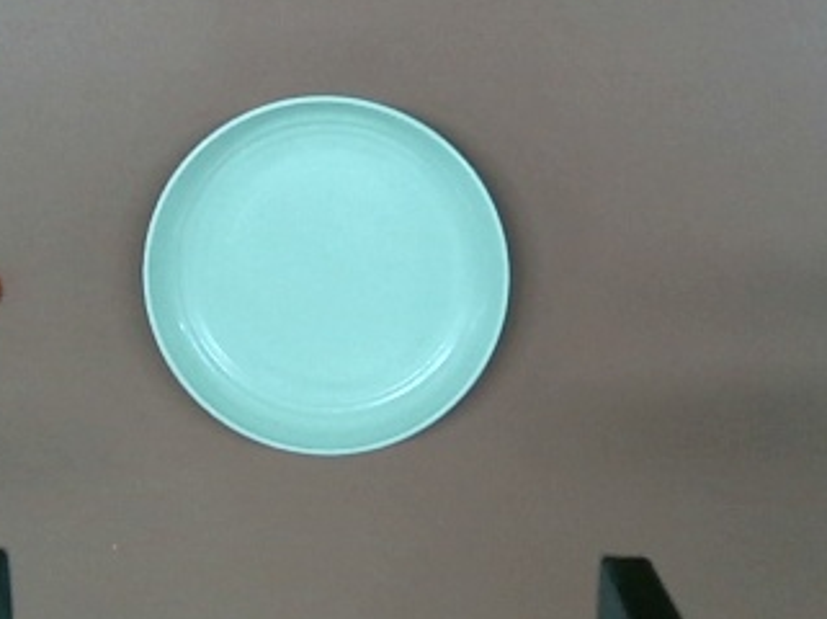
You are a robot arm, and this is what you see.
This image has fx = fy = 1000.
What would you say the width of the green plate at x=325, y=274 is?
Looks like 20.1 cm.
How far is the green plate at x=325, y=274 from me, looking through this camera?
It's about 56.2 cm away.
